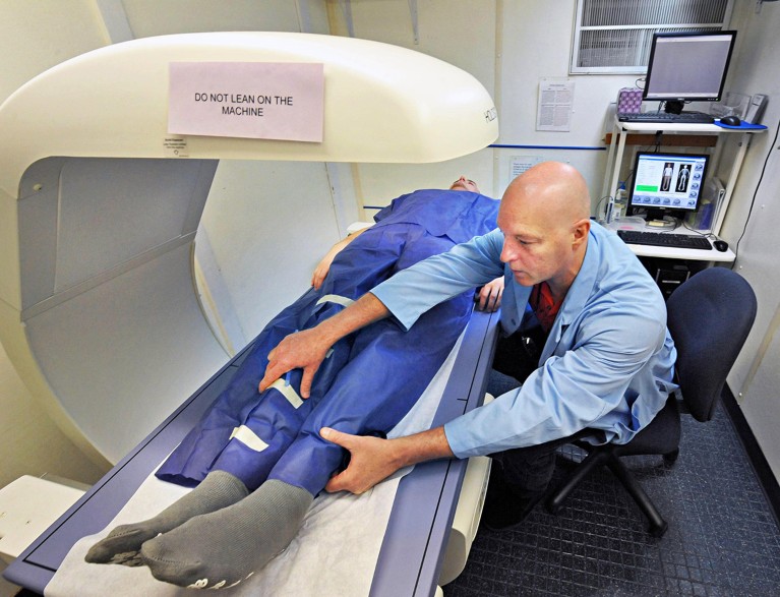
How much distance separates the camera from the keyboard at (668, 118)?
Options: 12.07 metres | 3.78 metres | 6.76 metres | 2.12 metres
2.12 metres
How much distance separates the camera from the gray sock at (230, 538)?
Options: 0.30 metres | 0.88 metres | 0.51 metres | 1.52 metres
0.88 metres
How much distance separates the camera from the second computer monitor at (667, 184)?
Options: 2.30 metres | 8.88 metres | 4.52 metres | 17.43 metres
2.30 metres
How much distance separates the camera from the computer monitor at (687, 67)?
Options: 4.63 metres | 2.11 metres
2.11 metres
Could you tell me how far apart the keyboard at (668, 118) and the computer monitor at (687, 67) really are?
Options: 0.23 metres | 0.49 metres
0.23 metres
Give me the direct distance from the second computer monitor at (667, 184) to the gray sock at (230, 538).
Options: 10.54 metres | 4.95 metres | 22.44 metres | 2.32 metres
2.32 metres
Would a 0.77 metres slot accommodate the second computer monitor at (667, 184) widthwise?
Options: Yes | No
Yes
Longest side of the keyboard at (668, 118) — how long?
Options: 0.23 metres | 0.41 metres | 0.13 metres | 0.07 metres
0.41 metres
